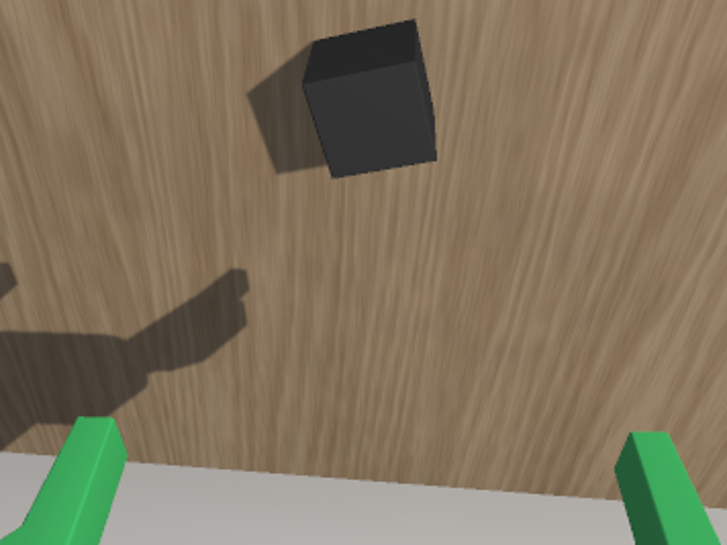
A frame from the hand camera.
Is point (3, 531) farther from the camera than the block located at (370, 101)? yes
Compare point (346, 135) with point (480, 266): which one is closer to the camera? Of point (480, 266) and point (346, 135), the one nearer the lens is point (346, 135).
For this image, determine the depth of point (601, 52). The camera is separated from point (601, 52) by 9.3 in.
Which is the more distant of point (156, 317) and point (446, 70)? In this photo, of point (156, 317) and point (446, 70), the more distant one is point (156, 317).
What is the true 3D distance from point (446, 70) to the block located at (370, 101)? The 3D distance between point (446, 70) and the block located at (370, 101) comes to 1.8 in.
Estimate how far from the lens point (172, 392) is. Point (172, 392) lies at roughly 14.9 in from the camera.
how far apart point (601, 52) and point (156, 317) The vector from point (601, 52) to point (156, 317) has a length of 9.2 in.
